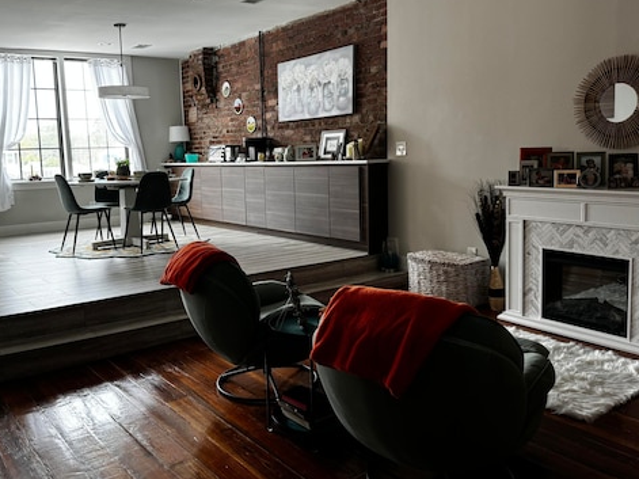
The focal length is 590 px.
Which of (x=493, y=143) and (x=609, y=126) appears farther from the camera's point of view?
(x=493, y=143)

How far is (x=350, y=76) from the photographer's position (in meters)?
6.37

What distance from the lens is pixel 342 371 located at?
6.60 feet

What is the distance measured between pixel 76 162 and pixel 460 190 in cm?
584

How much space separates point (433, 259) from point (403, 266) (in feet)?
2.95

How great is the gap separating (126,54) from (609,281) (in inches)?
292

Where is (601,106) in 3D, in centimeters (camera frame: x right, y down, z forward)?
(197, -94, 426)

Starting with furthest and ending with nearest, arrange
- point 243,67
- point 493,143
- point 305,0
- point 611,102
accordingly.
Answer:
point 243,67
point 305,0
point 493,143
point 611,102

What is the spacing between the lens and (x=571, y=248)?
419 centimetres

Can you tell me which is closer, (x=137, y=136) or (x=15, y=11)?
(x=15, y=11)

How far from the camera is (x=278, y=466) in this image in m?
2.57

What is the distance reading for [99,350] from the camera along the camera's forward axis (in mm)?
3988

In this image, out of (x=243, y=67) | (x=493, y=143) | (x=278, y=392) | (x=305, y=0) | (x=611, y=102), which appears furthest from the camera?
(x=243, y=67)

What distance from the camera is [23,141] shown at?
810 cm

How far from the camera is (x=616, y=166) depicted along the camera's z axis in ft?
13.5

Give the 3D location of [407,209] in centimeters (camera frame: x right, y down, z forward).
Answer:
(86, -30, 586)

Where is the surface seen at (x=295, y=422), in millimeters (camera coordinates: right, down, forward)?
(-120, 877, 2869)

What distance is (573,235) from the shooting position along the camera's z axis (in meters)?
4.17

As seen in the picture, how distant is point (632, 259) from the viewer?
3859 millimetres

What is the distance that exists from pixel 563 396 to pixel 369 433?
5.09 ft

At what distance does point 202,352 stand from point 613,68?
11.3ft

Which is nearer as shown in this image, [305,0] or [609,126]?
[609,126]

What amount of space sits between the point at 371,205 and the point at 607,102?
2.31 metres
